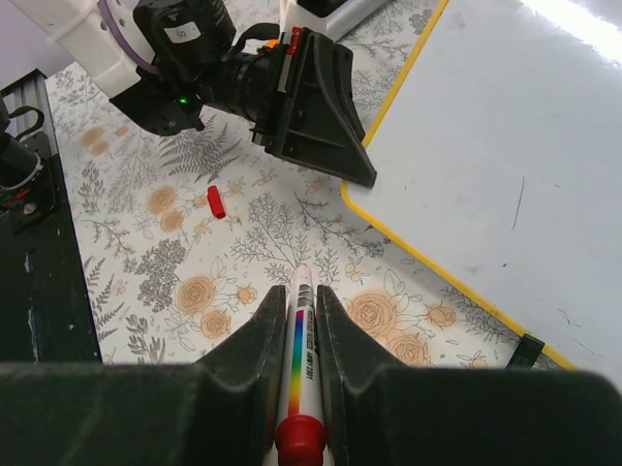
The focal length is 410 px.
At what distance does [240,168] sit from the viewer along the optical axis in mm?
468

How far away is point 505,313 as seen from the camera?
27.6 cm

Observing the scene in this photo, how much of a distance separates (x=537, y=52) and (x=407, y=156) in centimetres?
10.1

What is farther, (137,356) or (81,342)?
(81,342)

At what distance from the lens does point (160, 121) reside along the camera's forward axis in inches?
15.64

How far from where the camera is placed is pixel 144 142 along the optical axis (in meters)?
0.551

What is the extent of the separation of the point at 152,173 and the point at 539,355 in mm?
456

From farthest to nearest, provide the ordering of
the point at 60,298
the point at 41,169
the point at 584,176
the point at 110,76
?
the point at 41,169, the point at 60,298, the point at 110,76, the point at 584,176

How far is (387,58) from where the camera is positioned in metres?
0.498

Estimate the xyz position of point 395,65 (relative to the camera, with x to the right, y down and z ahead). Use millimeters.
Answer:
(100, -200, 488)

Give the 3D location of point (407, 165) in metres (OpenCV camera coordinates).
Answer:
(0.071, -0.049, 0.301)

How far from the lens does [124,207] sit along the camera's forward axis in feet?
1.611

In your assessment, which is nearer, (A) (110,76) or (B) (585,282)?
(B) (585,282)

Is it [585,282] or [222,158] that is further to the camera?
[222,158]

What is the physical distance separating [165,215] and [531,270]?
37.1 cm

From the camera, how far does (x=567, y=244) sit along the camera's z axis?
10.01 inches

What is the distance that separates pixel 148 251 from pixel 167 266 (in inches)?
1.45

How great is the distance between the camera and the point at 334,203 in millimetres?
404

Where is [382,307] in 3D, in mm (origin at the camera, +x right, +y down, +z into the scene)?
(59, 61, 333)

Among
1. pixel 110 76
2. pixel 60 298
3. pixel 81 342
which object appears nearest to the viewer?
pixel 110 76

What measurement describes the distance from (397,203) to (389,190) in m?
0.012

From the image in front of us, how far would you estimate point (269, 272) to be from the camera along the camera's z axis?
0.382 m

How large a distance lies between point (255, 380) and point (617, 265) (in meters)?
0.262
